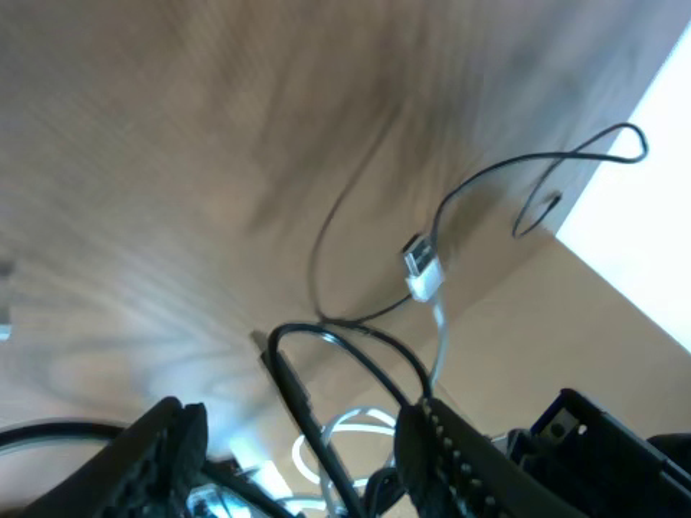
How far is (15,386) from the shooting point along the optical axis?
21.8cm

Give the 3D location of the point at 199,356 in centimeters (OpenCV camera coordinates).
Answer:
(-10.7, 7.1, 33.4)

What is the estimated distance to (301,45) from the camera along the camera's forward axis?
178 mm

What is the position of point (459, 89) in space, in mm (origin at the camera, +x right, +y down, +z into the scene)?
(68, -101, 286)

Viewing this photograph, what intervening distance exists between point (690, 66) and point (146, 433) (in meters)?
0.662

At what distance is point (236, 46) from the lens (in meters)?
0.158

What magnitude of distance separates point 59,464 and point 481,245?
1.835 ft

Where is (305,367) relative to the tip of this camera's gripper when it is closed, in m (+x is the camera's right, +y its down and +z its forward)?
(-0.039, 0.097, 0.467)

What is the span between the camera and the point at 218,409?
0.466 m

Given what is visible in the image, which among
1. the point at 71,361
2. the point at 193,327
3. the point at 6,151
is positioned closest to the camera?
the point at 6,151

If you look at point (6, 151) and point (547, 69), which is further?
point (547, 69)

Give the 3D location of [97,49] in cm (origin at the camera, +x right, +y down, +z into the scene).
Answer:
(-7.1, -6.0, 12.7)

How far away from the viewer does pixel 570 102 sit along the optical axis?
44.5cm

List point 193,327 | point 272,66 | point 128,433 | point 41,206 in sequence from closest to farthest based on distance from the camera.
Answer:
point 128,433 → point 41,206 → point 272,66 → point 193,327

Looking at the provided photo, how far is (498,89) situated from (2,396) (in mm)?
346

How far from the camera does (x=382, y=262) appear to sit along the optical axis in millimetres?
444

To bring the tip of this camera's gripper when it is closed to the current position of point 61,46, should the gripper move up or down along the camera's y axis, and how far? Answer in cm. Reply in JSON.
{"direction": "up", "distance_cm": 9.2}

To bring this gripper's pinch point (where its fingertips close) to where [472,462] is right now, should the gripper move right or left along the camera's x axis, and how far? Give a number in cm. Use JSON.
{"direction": "right", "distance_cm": 2.8}

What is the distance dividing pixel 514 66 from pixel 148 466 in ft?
1.055

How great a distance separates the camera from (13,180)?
13.9 cm

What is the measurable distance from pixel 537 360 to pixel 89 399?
3.045ft

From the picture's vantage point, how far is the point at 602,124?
0.591 meters

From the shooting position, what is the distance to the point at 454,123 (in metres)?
0.315

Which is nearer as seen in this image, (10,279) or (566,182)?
(10,279)

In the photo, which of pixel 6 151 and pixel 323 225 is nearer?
pixel 6 151

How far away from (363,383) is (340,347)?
37.4 centimetres

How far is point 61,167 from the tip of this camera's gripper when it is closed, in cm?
11.9
